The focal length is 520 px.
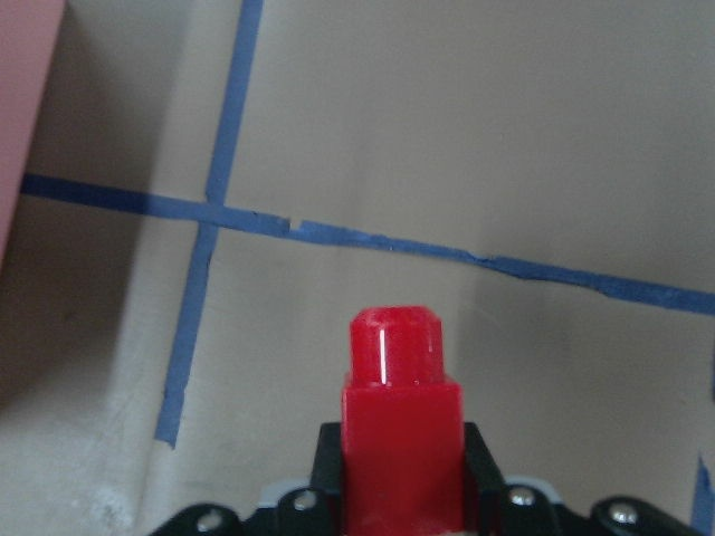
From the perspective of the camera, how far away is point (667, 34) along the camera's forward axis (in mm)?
239

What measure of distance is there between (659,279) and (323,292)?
150 mm

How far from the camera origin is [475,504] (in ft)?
0.410

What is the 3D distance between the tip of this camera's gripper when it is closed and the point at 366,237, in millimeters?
105

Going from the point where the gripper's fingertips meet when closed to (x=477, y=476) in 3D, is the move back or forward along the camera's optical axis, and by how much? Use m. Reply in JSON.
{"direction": "back", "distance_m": 0.035}

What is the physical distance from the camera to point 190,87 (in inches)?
9.58

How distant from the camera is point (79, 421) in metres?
0.233

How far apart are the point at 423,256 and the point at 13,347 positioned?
0.192 meters

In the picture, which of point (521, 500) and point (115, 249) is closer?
point (521, 500)

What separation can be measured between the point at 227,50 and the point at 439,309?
156mm

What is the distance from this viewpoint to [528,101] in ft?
0.783

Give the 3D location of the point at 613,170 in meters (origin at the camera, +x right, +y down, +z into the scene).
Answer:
(0.115, -0.044, 0.236)

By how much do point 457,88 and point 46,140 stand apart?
194 millimetres

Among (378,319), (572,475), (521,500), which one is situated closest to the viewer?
(521,500)

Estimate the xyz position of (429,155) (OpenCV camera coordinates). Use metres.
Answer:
(0.032, -0.052, 0.238)

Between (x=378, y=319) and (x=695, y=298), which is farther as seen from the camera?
(x=695, y=298)

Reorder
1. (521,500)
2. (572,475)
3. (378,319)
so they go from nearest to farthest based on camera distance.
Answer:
(521,500), (378,319), (572,475)

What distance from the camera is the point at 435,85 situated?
0.240 metres

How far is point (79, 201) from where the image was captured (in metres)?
0.241

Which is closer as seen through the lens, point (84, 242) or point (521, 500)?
point (521, 500)

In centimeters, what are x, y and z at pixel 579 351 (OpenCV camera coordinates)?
(9.7, 3.7, 23.0)

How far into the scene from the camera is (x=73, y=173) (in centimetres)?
24.2

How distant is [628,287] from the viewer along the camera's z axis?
0.232 metres

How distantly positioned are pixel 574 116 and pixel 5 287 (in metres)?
0.274

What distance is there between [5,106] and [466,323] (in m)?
0.217

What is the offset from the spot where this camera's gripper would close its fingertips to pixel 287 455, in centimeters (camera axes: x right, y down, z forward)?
(-4.4, 2.5, 7.0)

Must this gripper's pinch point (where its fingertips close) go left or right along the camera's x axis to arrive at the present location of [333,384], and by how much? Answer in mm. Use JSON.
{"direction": "left", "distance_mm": 24}
